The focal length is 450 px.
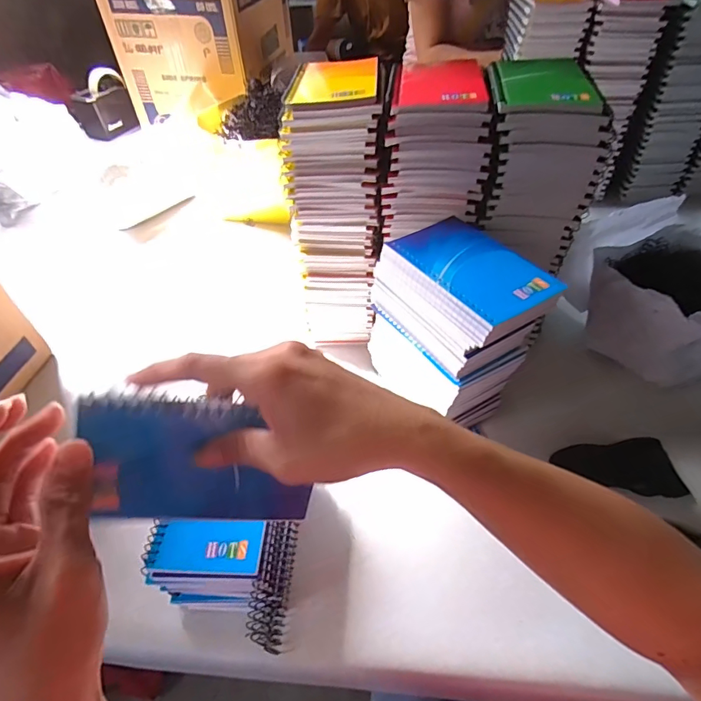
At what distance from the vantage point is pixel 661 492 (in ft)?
1.391

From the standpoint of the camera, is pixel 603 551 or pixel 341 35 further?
pixel 341 35

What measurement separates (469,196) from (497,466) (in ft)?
0.933

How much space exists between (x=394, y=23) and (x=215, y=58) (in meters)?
1.130

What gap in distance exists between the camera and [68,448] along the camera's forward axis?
0.668 ft

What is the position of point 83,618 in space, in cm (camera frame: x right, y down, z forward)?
(-11.1, 11.2, 18.5)

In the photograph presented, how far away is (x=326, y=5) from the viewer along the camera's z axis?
1.715 m

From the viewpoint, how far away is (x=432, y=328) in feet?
1.260

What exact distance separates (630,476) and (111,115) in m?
1.201

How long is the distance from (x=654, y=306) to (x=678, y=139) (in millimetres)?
424

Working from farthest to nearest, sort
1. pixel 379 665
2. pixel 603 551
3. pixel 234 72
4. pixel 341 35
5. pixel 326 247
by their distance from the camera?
1. pixel 341 35
2. pixel 234 72
3. pixel 326 247
4. pixel 379 665
5. pixel 603 551

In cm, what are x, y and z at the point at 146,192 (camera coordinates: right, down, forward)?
(-40.0, -31.1, 87.7)

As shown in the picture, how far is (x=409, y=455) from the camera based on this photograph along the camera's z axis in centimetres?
21.4

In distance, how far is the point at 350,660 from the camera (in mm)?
351

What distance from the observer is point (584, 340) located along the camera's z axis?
548mm

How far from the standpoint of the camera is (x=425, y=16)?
1.078 meters

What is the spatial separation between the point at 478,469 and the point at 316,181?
12.94 inches

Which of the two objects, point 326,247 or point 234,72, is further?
point 234,72

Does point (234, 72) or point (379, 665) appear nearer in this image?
point (379, 665)

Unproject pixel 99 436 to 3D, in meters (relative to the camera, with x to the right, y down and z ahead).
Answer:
(-0.127, 0.043, 0.226)

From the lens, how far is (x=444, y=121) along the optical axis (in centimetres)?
38.4

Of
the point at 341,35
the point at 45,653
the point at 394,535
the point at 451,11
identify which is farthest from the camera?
the point at 341,35

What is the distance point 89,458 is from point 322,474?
0.110 meters
